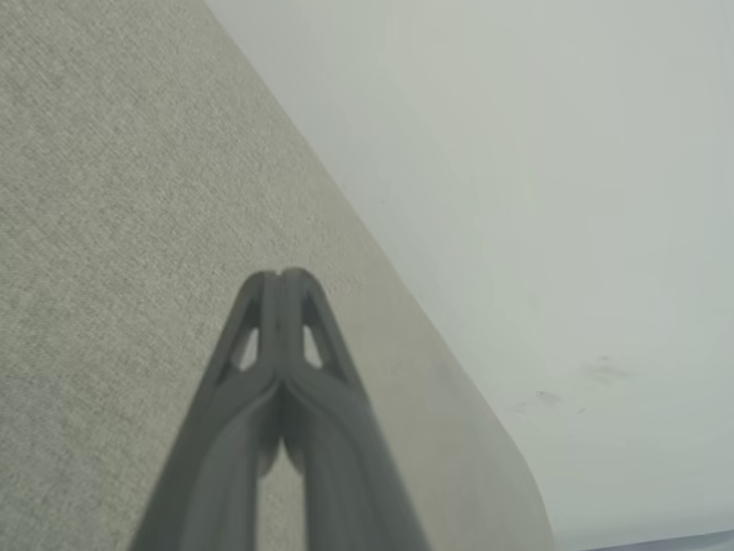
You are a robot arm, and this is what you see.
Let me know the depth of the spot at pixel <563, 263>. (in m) Close to 0.783 m.
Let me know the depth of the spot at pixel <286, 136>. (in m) Close to 0.409 m.
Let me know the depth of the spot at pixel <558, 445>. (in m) Close to 1.039 m.
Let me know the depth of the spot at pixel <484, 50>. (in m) Close to 0.605 m.
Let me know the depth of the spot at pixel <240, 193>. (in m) Close to 0.317 m.
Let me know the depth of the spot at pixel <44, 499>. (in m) Close to 0.166 m.
